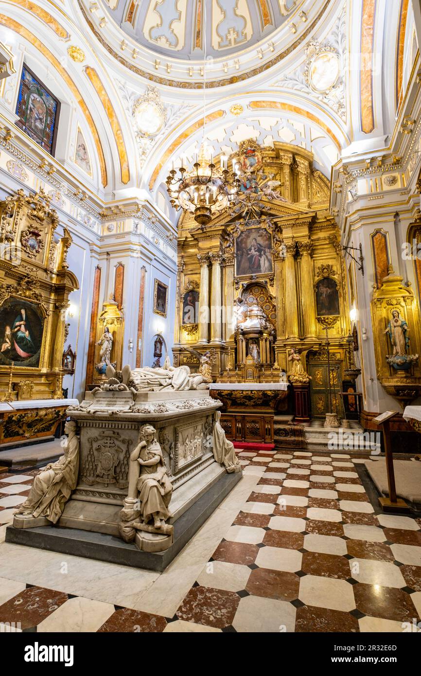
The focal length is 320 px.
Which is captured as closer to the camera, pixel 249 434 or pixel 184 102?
pixel 249 434

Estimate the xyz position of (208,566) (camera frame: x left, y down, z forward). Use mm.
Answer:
(12, 1618, 2289)

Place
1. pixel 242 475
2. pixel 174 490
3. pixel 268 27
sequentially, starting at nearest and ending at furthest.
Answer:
pixel 174 490 < pixel 242 475 < pixel 268 27

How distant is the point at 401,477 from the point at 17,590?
4.29 meters

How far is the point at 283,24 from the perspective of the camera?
8453 millimetres

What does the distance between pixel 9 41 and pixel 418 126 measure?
8743 mm

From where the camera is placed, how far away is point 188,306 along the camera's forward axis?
43.0 ft

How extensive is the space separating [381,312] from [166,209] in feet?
29.7

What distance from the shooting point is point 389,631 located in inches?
65.7

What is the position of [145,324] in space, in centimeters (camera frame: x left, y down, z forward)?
(214, -44, 1060)

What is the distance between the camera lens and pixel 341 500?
366 centimetres

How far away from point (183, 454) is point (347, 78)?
9.52 meters

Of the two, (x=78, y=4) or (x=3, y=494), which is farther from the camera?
(x=78, y=4)

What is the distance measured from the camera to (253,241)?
12570mm

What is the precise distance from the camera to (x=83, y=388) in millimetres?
9305

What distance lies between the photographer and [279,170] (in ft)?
41.0

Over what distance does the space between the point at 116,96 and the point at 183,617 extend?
11.8m

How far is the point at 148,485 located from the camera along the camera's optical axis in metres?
2.42

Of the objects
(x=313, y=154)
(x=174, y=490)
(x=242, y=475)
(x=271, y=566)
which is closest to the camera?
(x=271, y=566)

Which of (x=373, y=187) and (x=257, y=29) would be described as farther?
(x=257, y=29)

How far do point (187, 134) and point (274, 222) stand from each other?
4.24m

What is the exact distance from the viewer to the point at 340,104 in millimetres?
8398
